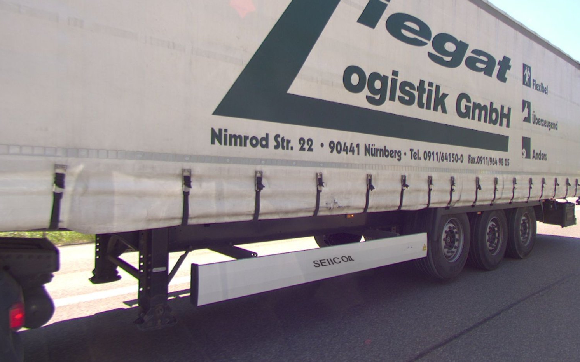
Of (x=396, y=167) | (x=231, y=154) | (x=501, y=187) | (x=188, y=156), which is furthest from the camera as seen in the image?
(x=501, y=187)

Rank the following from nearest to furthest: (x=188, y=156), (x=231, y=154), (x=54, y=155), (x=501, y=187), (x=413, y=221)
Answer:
(x=54, y=155)
(x=188, y=156)
(x=231, y=154)
(x=413, y=221)
(x=501, y=187)

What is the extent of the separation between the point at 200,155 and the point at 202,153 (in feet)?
0.85

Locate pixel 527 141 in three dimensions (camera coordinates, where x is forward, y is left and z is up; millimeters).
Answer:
(6543, -4135, 655)

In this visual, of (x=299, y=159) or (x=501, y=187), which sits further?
(x=501, y=187)

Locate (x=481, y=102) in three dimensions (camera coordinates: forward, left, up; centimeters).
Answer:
(547, -278, 110)

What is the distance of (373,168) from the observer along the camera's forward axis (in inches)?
162

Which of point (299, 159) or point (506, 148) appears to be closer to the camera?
point (299, 159)

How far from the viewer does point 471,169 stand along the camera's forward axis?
530 centimetres

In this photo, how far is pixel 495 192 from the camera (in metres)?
5.77

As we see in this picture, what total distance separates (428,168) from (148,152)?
332 centimetres

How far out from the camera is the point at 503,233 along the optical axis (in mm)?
6287

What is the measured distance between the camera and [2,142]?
6.60 feet

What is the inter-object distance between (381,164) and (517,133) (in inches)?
143

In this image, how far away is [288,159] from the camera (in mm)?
3131

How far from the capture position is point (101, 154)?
7.55ft

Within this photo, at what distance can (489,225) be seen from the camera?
5.82 meters

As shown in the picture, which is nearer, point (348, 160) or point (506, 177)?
point (348, 160)

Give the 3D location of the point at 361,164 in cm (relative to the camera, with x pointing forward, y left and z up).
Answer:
(380, -71, 16)

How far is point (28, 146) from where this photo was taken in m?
2.08

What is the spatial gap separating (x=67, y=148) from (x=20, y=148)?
0.21 metres

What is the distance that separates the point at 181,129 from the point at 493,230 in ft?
17.0

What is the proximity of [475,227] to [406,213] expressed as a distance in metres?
1.56
